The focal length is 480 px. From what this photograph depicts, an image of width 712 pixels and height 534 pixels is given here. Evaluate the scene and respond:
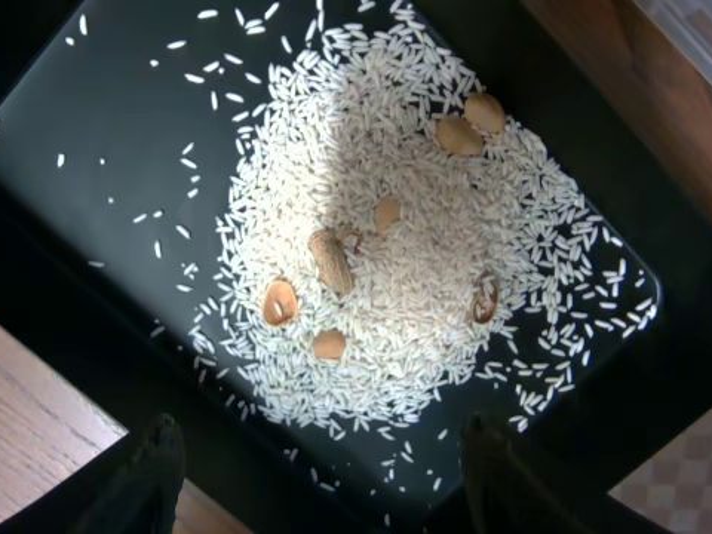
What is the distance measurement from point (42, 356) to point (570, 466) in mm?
207

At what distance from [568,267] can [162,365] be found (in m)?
0.173

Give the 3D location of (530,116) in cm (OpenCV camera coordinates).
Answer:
(6.5, -5.7, 18.6)

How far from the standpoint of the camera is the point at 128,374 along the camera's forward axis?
0.177 meters

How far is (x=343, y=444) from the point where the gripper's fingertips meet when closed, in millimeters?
126

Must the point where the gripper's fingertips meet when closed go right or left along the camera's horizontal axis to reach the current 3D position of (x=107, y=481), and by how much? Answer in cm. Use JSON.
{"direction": "left", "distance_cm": 2.6}

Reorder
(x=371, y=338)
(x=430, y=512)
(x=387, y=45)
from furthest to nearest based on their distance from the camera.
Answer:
(x=430, y=512)
(x=371, y=338)
(x=387, y=45)

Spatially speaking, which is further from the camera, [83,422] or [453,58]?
[83,422]

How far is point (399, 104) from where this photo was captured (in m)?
0.184

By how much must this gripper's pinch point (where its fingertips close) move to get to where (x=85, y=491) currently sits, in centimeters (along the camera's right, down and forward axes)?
(-2.7, -0.5, -3.5)

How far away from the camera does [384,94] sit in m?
0.183

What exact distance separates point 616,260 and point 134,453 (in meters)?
0.196

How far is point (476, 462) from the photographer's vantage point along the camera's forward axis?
3.62 inches

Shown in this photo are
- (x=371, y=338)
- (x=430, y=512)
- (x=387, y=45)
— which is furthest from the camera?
(x=430, y=512)

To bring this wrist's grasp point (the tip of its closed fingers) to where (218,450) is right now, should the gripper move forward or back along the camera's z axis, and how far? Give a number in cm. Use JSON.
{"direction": "forward", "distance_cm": 9.3}

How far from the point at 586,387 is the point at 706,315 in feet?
0.173

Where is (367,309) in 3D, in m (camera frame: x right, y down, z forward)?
(0.004, 0.017, 0.197)

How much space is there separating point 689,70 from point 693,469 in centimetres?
17.3

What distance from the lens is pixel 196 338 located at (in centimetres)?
19.7

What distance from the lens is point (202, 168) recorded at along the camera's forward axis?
0.183 m

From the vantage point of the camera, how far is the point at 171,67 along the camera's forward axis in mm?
175

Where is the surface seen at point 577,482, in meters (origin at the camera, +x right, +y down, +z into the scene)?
(0.030, 0.029, 0.067)

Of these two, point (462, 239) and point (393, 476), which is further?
point (393, 476)

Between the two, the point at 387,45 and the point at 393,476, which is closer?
the point at 387,45

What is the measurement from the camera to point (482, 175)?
191mm

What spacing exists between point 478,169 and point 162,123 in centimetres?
12.3

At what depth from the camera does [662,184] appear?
16.3 cm
